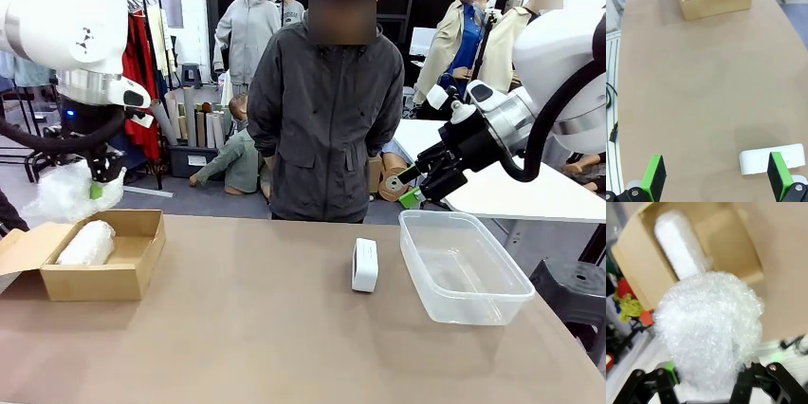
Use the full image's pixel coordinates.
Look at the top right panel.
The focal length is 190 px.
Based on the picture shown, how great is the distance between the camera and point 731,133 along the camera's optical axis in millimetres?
463

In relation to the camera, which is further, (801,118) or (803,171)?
(801,118)

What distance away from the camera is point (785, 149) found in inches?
14.54

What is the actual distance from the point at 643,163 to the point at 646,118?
116mm

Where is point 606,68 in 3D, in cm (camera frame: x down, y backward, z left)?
(-13.6, -73.4, 41.6)

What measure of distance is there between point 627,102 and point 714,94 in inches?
9.37

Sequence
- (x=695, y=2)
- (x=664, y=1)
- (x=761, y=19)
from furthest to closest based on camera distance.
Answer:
(x=664, y=1) > (x=761, y=19) > (x=695, y=2)

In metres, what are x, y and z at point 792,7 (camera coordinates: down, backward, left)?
(-1.125, -2.002, -1.007)

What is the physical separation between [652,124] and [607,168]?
10.33 inches

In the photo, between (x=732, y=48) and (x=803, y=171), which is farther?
(x=732, y=48)

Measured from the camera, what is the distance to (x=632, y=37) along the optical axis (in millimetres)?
618

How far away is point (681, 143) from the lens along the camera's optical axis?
0.46m

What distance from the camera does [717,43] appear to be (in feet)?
1.91

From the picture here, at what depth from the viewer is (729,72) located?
0.54m

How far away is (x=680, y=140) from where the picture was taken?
18.17 inches

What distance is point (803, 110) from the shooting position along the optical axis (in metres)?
0.48

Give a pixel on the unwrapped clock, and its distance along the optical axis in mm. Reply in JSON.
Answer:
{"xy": [755, 162], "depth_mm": 363}

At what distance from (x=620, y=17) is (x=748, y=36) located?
5.989ft
